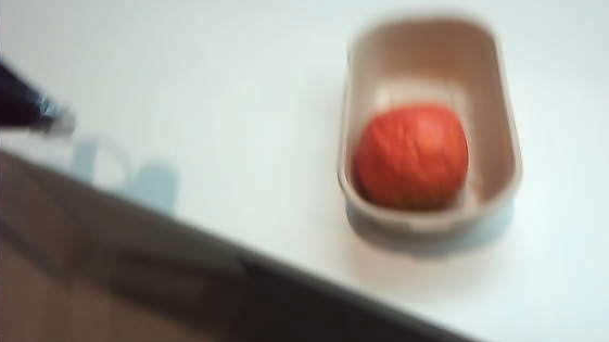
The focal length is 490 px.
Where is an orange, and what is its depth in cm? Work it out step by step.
Pixel: (410, 160)
Edge pixels: (355, 156), (467, 156)
Apparent size = 467 − 355 = 112 px
Actual size ≈ 7.0 cm
Distance from the camera = focal length × actual size / apparent size = 490 × 7.0 / 112 = 30.6 cm
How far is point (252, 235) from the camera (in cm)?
35.4
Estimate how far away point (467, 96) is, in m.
0.402
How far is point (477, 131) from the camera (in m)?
0.377
